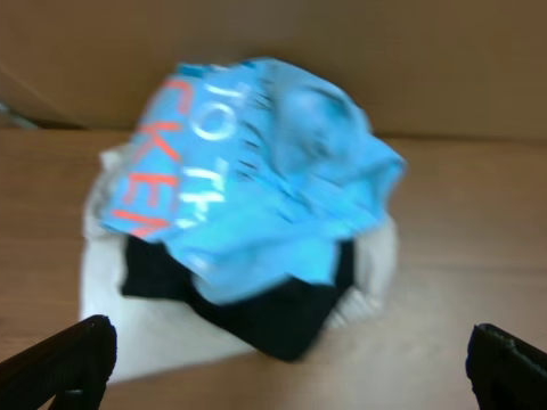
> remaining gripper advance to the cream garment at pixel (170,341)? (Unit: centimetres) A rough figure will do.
18 cm.
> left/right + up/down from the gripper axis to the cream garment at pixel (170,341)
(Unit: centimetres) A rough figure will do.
11 cm to the left, 19 cm down.
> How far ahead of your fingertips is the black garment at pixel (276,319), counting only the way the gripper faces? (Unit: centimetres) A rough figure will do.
18 cm.
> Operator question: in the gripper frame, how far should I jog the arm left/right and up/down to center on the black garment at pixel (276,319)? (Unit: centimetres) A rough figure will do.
2 cm to the left, 16 cm down.
